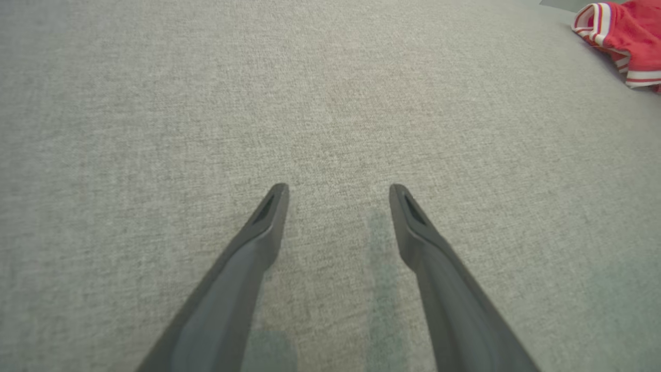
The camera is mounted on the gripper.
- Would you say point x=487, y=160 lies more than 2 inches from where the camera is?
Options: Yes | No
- Yes
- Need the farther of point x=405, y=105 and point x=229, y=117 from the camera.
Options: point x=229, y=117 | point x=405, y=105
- point x=405, y=105
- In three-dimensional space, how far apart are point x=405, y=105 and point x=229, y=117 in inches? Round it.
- 4 inches.
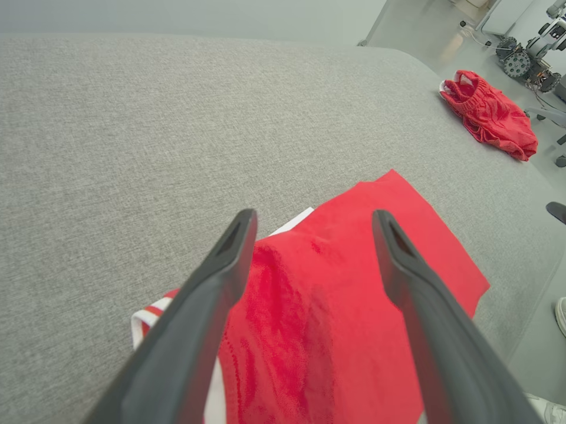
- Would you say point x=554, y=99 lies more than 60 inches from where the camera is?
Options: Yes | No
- Yes
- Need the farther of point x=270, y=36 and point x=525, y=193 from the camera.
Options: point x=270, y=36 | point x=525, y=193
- point x=270, y=36
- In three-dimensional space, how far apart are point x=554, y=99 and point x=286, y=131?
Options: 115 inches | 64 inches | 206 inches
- 115 inches
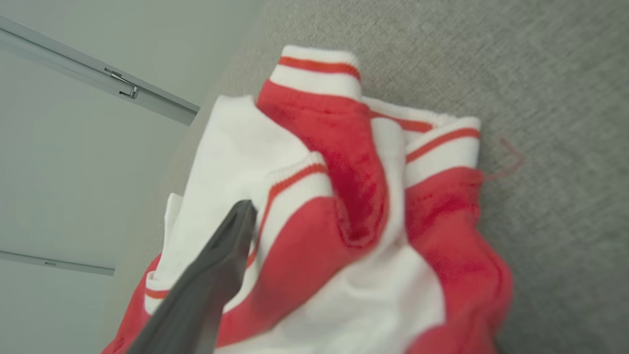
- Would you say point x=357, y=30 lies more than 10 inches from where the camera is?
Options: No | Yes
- No
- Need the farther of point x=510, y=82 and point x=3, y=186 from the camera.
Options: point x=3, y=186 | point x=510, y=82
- point x=3, y=186
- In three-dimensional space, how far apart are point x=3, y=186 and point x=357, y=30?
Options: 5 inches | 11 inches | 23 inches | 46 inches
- 46 inches
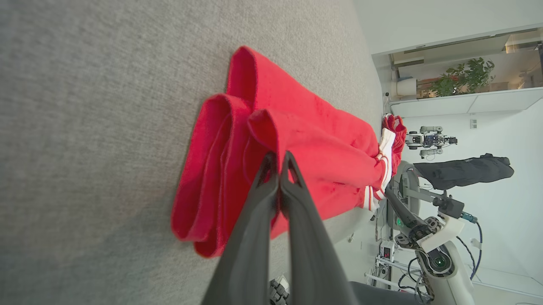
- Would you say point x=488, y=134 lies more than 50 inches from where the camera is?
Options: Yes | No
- Yes
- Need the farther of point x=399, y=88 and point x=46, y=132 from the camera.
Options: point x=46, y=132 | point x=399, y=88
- point x=399, y=88
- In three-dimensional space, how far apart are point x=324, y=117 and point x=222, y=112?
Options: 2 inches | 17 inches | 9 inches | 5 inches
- 5 inches
